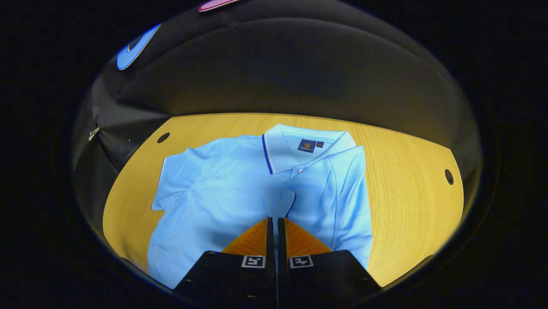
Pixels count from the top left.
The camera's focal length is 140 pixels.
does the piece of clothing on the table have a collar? yes, it does
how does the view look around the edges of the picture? black, with a rounded fisheye look
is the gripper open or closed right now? the gripper looks closed or very nearly closed.
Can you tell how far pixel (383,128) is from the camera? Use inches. about 9.9 inches
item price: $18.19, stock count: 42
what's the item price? $18.19
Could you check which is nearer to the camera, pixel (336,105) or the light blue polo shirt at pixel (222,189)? the light blue polo shirt at pixel (222,189)
